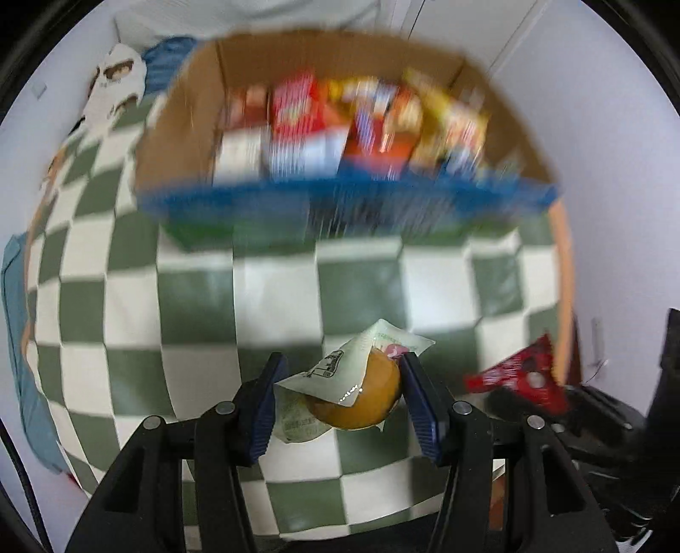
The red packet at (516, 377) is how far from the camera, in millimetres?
about 136 millimetres
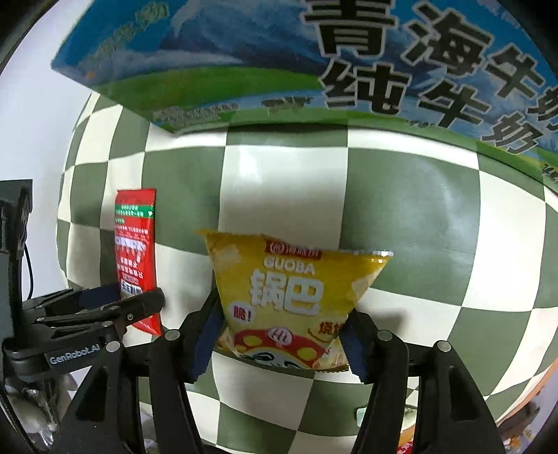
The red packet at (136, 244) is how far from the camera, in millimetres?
about 138 millimetres
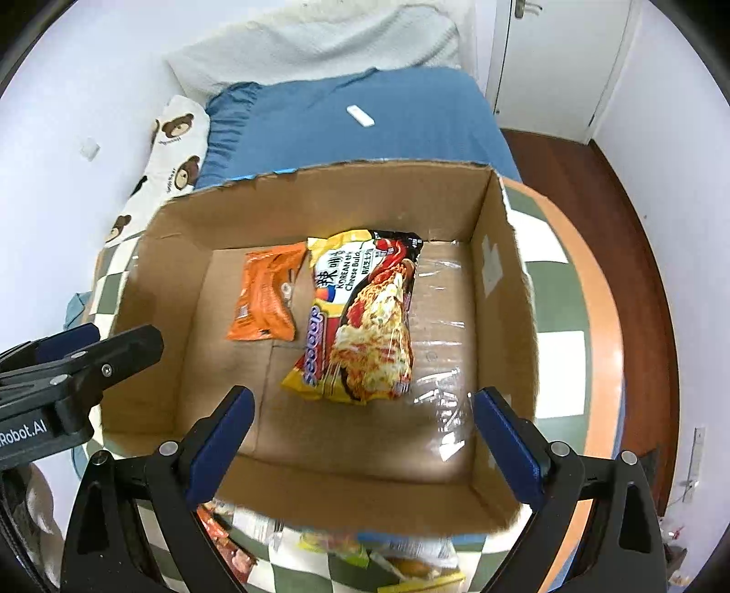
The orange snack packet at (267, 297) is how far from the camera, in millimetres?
about 256 millimetres
